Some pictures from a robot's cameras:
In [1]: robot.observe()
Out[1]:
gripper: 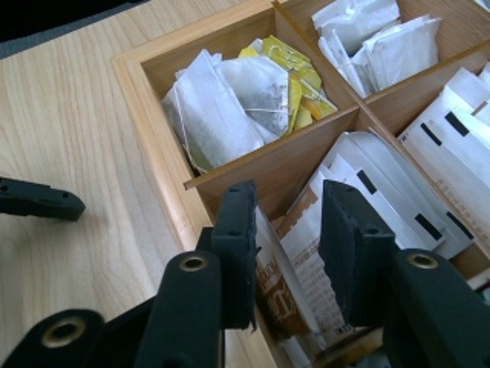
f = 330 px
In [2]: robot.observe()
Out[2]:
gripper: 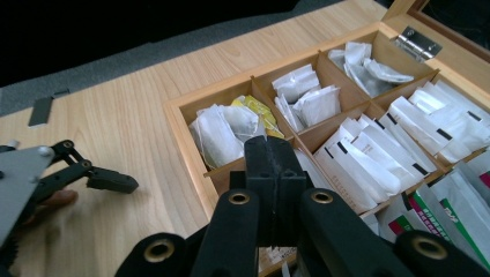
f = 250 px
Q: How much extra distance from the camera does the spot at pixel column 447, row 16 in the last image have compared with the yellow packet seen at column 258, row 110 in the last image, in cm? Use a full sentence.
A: The distance from the camera to the spot at pixel column 447, row 16 in the last image exceeds that to the yellow packet seen at column 258, row 110 in the last image by 102.9 centimeters.
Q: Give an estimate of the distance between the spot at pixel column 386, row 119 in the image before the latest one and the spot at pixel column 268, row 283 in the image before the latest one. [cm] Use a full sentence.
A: From the spot at pixel column 386, row 119 in the image before the latest one to the spot at pixel column 268, row 283 in the image before the latest one it is 8.0 centimeters.
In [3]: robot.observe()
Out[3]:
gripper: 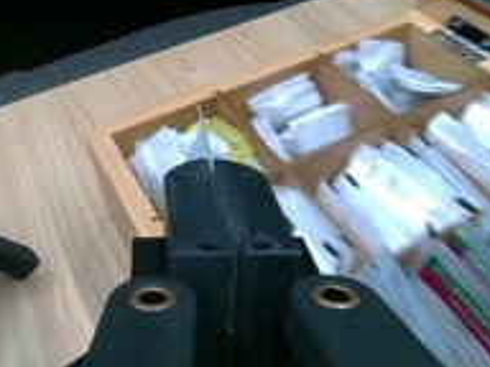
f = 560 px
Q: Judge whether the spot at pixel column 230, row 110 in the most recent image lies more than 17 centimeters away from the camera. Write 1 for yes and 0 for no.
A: 1
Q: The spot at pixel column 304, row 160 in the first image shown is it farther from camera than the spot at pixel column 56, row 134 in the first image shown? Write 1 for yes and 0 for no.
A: 0
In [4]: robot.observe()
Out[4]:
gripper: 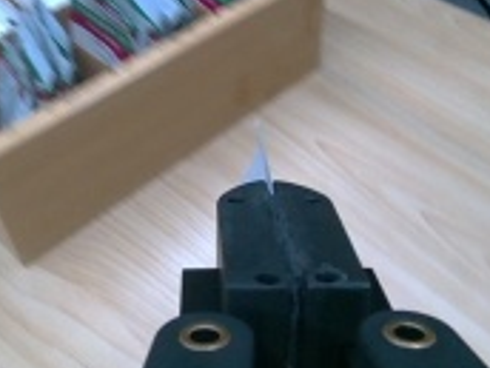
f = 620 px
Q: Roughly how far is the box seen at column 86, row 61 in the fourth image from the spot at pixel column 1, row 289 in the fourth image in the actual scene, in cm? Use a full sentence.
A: The straight-line distance between the box seen at column 86, row 61 in the fourth image and the spot at pixel column 1, row 289 in the fourth image is 12.2 centimeters.
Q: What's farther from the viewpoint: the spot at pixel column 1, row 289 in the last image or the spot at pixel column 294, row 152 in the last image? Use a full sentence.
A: Looking at the spot at pixel column 1, row 289 in the last image and the spot at pixel column 294, row 152 in the last image, the one further back is the spot at pixel column 294, row 152 in the last image.
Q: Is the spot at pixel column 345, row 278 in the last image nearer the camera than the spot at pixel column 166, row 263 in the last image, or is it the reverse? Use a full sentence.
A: In the comparison between the spot at pixel column 345, row 278 in the last image and the spot at pixel column 166, row 263 in the last image, the closer to the camera is the spot at pixel column 345, row 278 in the last image.
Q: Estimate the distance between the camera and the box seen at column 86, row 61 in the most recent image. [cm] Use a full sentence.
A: The depth of the box seen at column 86, row 61 in the most recent image is 31.3 centimeters.
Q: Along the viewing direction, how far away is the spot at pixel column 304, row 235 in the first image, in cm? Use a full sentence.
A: Relative to the camera, the spot at pixel column 304, row 235 in the first image sits at a depth of 13.5 centimeters.
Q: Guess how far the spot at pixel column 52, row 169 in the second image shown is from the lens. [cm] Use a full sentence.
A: From where the picture was taken, the spot at pixel column 52, row 169 in the second image shown is about 25.6 centimeters away.
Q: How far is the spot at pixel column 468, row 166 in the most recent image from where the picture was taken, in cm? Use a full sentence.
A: The estimated depth of the spot at pixel column 468, row 166 in the most recent image from the camera is 35.6 centimeters.
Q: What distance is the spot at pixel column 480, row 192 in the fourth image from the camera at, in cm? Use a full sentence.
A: The spot at pixel column 480, row 192 in the fourth image is at a depth of 34.3 centimeters.
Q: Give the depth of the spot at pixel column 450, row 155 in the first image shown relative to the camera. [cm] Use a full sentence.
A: The distance from the camera to the spot at pixel column 450, row 155 in the first image shown is 10.7 centimeters.
